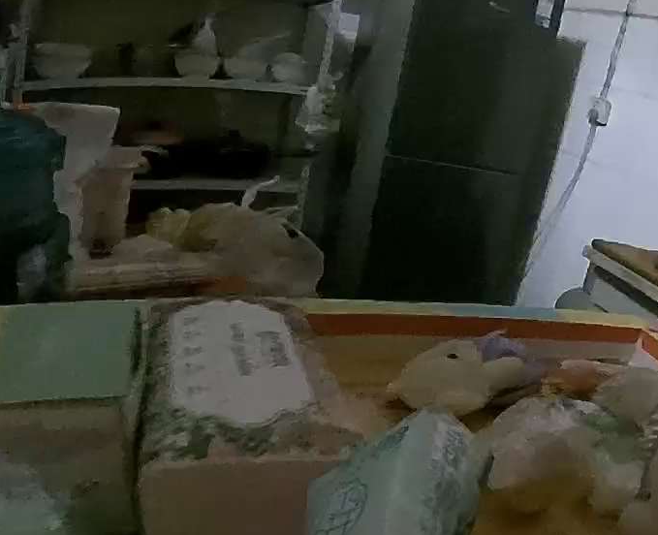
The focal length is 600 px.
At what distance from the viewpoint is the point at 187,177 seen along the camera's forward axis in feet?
6.273

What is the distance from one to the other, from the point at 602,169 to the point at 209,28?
1.419 meters

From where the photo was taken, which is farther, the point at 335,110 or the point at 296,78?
the point at 335,110

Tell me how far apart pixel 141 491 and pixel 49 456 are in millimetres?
38

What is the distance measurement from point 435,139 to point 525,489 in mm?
1826

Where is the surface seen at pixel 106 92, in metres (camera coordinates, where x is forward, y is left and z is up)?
(1.902, 0.759, 0.638)

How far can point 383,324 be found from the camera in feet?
1.246

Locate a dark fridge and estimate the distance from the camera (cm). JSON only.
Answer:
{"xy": [463, 138], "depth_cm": 198.9}

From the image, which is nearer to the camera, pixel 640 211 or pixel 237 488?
pixel 237 488

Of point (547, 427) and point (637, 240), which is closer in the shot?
point (547, 427)

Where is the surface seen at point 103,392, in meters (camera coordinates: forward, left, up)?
(0.194, 0.079, -0.040)

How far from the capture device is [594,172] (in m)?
2.014

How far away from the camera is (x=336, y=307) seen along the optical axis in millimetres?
475

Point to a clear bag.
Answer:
[16,524]

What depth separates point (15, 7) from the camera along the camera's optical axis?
5.062 feet

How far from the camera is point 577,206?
2095mm

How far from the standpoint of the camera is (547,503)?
0.250 m

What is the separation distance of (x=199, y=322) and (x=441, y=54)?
1782mm

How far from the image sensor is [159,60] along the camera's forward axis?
6.129 ft
